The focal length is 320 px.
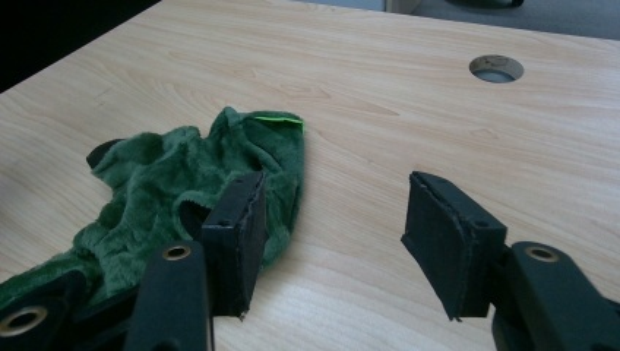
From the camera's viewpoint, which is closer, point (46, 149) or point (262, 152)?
point (262, 152)

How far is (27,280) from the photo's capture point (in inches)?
8.28

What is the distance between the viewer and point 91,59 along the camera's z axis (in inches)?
17.80

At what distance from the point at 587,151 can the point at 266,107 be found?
10.69 inches

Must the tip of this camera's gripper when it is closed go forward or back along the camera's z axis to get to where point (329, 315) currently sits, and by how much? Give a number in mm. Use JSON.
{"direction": "forward", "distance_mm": 76}

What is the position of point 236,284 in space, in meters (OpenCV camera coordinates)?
(-0.017, 0.025, 0.073)

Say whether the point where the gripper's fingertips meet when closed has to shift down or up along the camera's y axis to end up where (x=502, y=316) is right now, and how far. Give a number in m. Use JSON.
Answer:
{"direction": "down", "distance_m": 0.024}

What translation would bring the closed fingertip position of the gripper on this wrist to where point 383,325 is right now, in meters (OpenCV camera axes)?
(0.034, 0.079, 0.069)

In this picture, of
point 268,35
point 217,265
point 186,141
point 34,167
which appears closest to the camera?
point 217,265

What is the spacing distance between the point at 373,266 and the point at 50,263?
0.215m

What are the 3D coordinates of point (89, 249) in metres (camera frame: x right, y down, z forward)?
(-0.151, 0.051, 0.217)

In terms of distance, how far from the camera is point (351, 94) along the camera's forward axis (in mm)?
319

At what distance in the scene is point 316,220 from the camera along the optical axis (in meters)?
0.231

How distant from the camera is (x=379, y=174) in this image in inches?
9.85

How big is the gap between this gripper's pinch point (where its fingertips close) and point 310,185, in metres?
0.141

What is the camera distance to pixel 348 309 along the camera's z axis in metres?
0.189

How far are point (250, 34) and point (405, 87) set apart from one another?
9.23 inches

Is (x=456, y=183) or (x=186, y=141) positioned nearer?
(x=456, y=183)

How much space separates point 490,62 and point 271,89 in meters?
0.229

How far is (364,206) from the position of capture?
0.765 ft

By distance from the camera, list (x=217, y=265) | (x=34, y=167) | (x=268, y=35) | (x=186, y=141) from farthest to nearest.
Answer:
(x=268, y=35) > (x=34, y=167) > (x=186, y=141) > (x=217, y=265)

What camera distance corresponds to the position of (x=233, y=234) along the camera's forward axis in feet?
0.229

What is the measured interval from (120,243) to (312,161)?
0.498 feet

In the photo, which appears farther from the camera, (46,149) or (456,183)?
(46,149)

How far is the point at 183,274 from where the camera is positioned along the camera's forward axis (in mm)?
61

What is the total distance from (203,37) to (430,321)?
0.442 metres

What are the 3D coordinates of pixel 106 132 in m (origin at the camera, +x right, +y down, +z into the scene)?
(-0.215, -0.045, 0.334)
